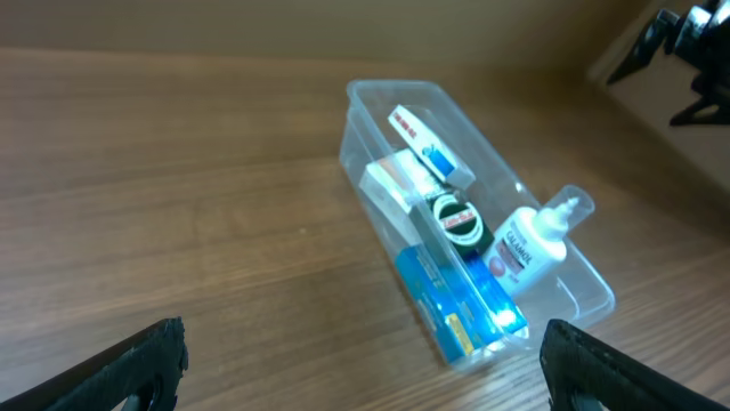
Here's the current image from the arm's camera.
The side-to-side move that centers the gripper on the container near x=572, y=295 is 192 mm right.
Depth-wise, along the approach, the container near x=572, y=295 lies in front of the fingers by 199 mm.
The arm's lateral step to align the jaws with the bottle near x=528, y=250 is 149 mm right.
The remaining forward travel before the fingers are even with the bottle near x=528, y=250 is 214 mm.
